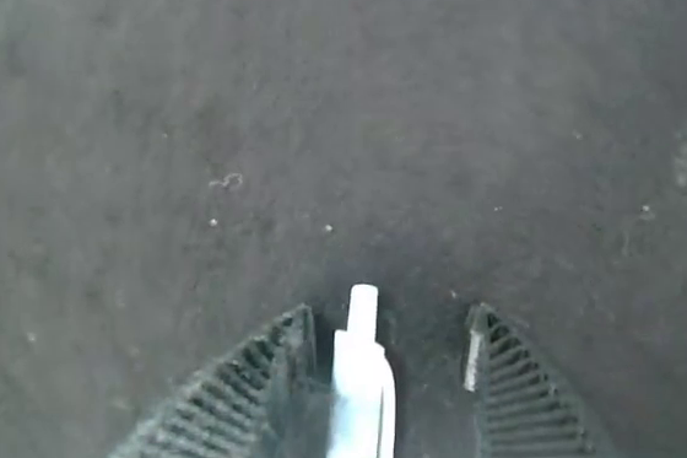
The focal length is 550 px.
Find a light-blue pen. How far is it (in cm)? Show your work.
Location: (362, 403)
Edges: (332, 417), (394, 422)
Size in the image = sqrt((394 - 332)**2 + (422 - 417)**2) = 62 px
Actual size ~ 1.4 cm
Depth = focal length * actual size / size in the image = 550 * 1.4 / 62 = 12.4 cm
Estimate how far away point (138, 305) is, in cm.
12.3
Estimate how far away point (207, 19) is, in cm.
11.7
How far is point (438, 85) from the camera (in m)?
0.117
